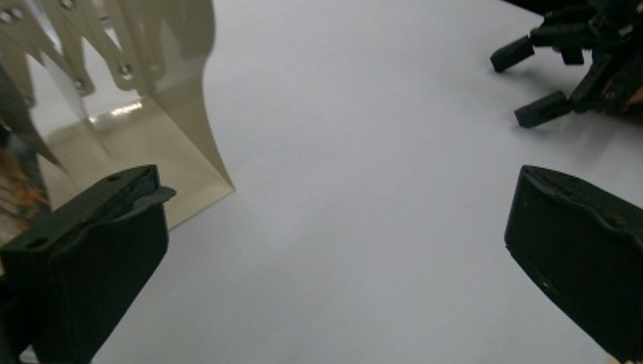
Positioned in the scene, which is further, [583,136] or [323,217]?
[583,136]

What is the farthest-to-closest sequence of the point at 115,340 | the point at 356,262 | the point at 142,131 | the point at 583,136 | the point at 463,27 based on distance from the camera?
the point at 463,27, the point at 583,136, the point at 142,131, the point at 356,262, the point at 115,340

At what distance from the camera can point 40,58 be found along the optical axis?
229mm

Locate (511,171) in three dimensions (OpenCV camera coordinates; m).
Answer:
(0.160, -0.009, 0.295)

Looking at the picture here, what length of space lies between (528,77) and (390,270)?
30.1cm

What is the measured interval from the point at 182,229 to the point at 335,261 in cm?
10.5

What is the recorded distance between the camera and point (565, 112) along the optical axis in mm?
308

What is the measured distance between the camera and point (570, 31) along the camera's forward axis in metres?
0.33

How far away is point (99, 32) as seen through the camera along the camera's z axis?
0.24 m

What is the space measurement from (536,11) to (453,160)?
38.2 centimetres

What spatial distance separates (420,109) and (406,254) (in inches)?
6.24

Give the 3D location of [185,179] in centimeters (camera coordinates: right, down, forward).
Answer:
(-10.1, -0.2, 25.4)

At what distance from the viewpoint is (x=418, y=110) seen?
33.1cm

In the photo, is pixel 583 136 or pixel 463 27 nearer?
pixel 583 136

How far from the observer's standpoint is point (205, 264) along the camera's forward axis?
217 millimetres

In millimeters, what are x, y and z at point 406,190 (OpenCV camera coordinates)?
(66, 7, 271)

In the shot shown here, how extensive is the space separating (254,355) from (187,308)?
0.05 meters

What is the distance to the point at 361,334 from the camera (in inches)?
7.92

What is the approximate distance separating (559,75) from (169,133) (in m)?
0.42

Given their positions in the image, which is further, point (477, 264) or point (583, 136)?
point (583, 136)

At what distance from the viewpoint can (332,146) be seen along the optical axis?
0.957 ft

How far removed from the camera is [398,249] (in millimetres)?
238

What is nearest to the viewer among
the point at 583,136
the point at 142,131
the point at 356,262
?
the point at 356,262
